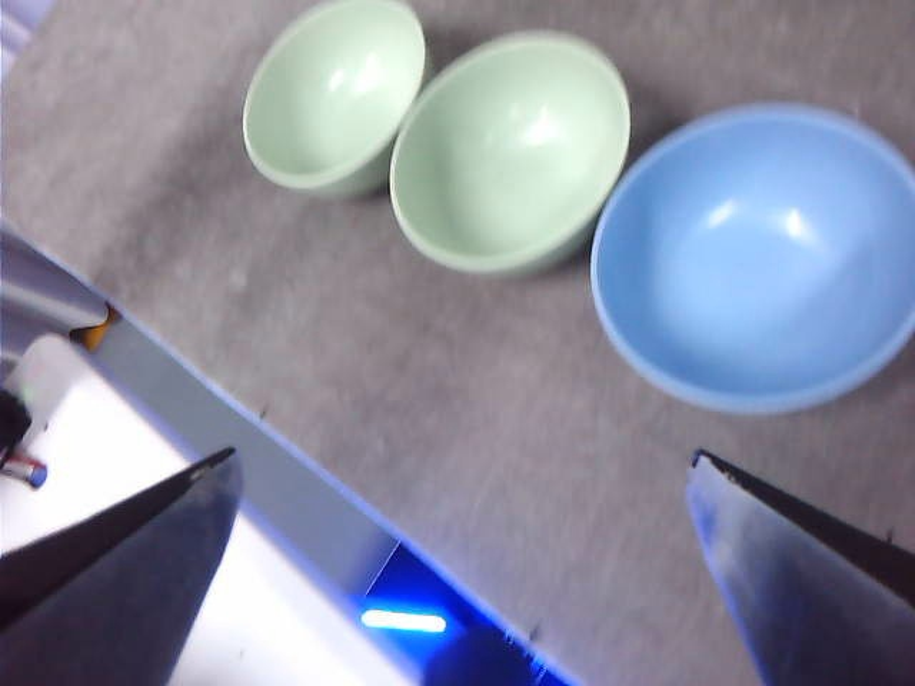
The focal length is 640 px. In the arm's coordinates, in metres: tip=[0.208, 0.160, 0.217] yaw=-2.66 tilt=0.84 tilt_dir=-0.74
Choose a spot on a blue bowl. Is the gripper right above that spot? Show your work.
Blue bowl: at (754, 253)
Where the gripper would land: (614, 556)
Gap right in the picture ~ 0.084 m
Gap up in the picture ~ 0.145 m
Picture right, in the arm's axes = (cos(yaw), sin(yaw)) = (cos(-2.66), sin(-2.66)) = (-0.886, -0.463)
Picture up, in the arm's axes = (-sin(yaw), cos(yaw)) = (0.463, -0.886)
Move = gap right * picture right + gap up * picture up = 0.084 * (-0.886, -0.463) + 0.145 * (0.463, -0.886) = (-0.007, -0.167) m
Target = tip + move = (0.208, 0.160) + (-0.007, -0.167) = (0.201, -0.007) m
Distance to move = sqrt((-0.007)**2 + (-0.167)**2) = 0.167 m
Lined up (within 0.02 m)? 0.167 >= 0.02, so no
